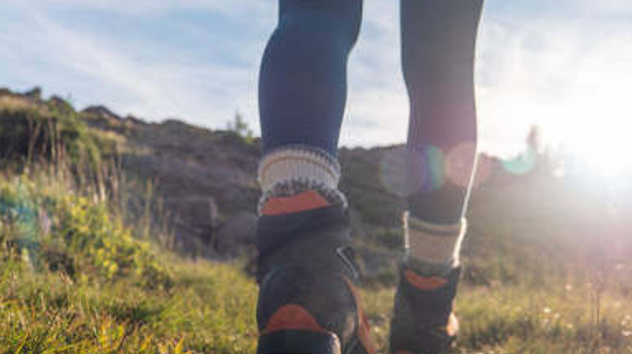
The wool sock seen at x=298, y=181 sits 58 centimetres from the camera.
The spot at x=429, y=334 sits 78 centimetres from the camera.
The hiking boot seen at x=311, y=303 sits 52 centimetres from the camera.
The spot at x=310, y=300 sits 52 centimetres from the camera.
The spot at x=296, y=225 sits 57 centimetres from the camera.
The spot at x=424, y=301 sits 77 centimetres from the camera.
